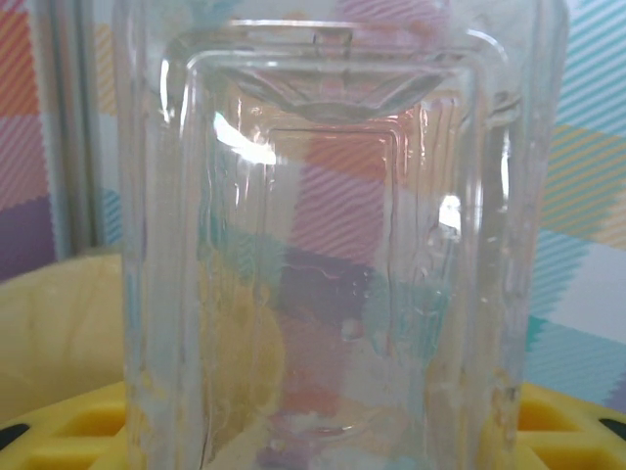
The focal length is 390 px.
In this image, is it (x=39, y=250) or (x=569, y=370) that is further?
(x=39, y=250)

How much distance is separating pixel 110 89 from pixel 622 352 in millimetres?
570

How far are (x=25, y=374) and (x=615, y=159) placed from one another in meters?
0.549

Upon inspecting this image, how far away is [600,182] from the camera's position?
1.022 feet

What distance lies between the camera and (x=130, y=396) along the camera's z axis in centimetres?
7.5

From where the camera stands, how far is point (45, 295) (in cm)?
36.3

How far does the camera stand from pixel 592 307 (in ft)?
1.155

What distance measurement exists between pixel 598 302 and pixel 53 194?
564 millimetres

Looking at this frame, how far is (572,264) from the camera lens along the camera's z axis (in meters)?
0.342

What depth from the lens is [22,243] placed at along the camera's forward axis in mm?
402

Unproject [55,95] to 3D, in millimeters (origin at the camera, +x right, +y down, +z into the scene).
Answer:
(-253, -141, 381)

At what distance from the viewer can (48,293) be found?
0.365 metres

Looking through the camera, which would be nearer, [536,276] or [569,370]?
[536,276]

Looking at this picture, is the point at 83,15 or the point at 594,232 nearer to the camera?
the point at 594,232

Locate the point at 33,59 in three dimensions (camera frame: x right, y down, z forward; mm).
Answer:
(-258, -167, 358)

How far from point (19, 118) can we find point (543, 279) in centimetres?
51.7

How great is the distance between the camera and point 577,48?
28.2 cm

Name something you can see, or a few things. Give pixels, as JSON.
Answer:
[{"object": "clear bottle", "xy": [313, 245]}]
